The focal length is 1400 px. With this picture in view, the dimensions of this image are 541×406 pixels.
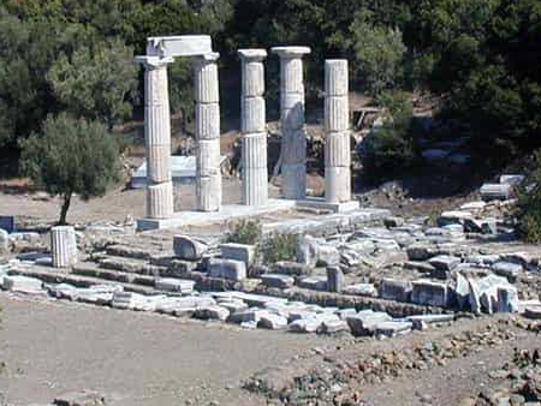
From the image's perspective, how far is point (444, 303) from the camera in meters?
25.1

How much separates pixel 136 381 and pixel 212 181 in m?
14.1

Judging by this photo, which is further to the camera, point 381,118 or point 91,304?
point 381,118

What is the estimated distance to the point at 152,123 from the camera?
3428 centimetres

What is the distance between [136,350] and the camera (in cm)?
2396

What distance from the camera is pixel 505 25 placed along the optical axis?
38.4 metres

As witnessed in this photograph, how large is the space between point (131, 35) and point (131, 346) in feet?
87.8

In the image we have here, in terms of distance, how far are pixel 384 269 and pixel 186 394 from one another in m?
8.18

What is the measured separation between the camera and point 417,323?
79.7 feet

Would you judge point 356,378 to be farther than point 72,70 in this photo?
No

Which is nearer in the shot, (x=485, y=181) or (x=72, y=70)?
(x=485, y=181)

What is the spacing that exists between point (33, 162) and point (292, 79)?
7.10 m

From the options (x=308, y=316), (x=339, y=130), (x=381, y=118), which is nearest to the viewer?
(x=308, y=316)

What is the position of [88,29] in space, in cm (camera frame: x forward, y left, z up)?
(4877, 634, 605)

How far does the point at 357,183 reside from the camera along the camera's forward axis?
40518 mm

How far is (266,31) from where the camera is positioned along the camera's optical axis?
155 feet

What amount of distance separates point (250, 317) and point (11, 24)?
1020 inches

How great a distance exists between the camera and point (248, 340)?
2439cm

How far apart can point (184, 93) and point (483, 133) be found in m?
12.3

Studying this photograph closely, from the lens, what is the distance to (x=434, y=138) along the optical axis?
41.8m

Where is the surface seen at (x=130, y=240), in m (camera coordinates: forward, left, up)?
(32.43, 3.24, -0.87)

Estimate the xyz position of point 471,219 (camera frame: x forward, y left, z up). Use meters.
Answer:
(32.02, -4.62, -0.37)

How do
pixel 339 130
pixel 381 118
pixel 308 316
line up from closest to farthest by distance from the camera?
1. pixel 308 316
2. pixel 339 130
3. pixel 381 118
